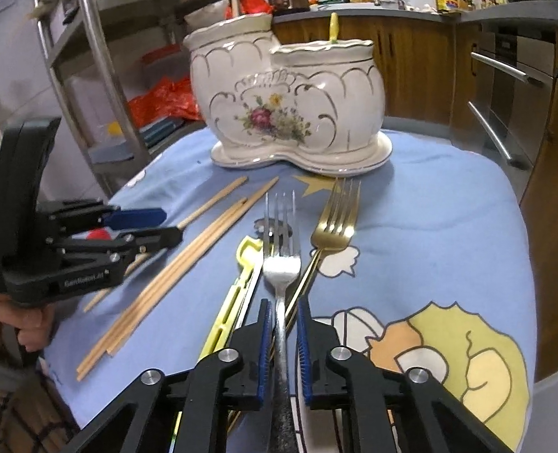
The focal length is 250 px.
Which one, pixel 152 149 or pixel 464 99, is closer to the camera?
pixel 152 149

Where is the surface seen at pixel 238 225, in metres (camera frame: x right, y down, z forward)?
(-0.031, -0.001, 0.194)

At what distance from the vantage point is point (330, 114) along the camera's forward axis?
162 millimetres

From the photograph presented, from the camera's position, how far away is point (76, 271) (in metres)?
0.106

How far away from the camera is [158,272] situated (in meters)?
0.173

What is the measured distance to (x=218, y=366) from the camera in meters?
0.069

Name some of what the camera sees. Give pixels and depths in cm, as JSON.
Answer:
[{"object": "gold fork", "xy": [337, 224], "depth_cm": 17.5}, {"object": "yellow-handled utensil", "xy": [240, 285], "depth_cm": 14.7}, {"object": "white floral two-pot ceramic holder", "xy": [289, 109], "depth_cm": 17.4}, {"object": "cloth", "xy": [441, 236], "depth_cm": 14.9}]

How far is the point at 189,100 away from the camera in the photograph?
61.7 cm

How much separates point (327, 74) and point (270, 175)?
0.369ft

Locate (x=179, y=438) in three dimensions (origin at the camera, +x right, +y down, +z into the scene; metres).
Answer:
(-0.024, 0.049, 0.040)

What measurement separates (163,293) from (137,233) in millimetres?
49

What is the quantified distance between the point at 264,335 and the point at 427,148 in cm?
25.0

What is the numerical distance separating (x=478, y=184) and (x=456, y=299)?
0.439 feet

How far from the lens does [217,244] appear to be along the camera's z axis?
0.183 meters

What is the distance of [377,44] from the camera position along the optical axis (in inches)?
41.80

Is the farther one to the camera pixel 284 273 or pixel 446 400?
pixel 284 273

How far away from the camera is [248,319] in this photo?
134 mm

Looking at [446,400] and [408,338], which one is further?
[408,338]
